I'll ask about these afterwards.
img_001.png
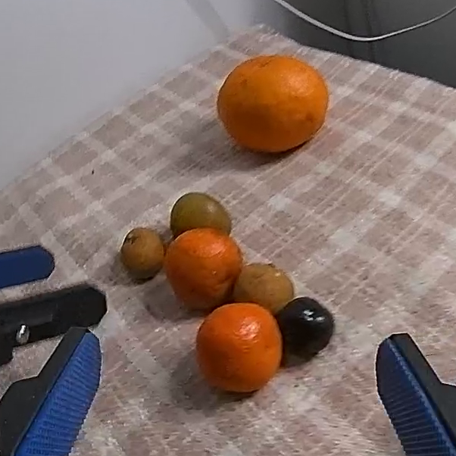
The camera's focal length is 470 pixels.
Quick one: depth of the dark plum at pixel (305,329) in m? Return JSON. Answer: {"estimate_m": 0.190}
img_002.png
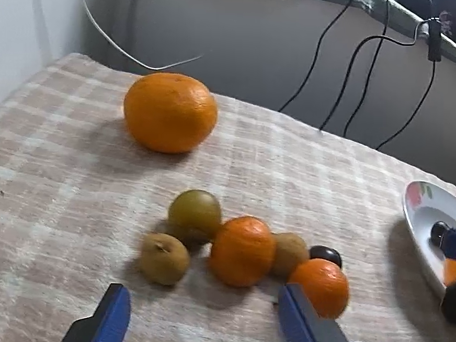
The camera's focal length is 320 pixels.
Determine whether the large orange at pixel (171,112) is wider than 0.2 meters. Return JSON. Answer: {"estimate": false}
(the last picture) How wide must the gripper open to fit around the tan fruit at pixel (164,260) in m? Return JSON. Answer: {"estimate_m": 0.027}
